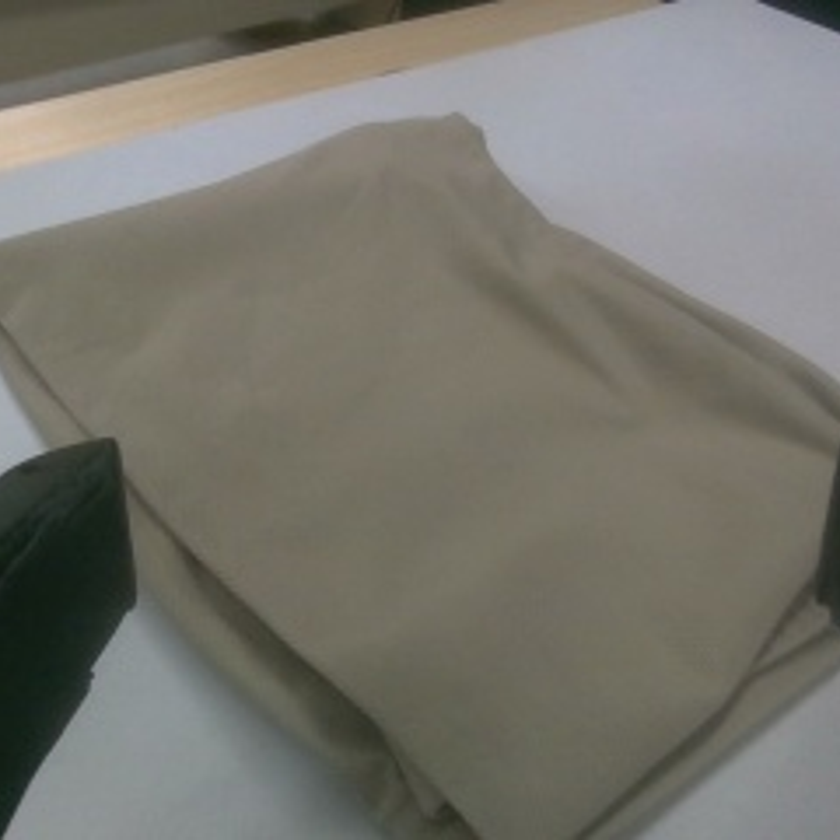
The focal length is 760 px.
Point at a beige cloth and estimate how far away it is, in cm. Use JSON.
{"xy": [477, 460], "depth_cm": 20.0}
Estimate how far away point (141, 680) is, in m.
0.17
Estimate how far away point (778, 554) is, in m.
0.17
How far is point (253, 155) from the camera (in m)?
0.32
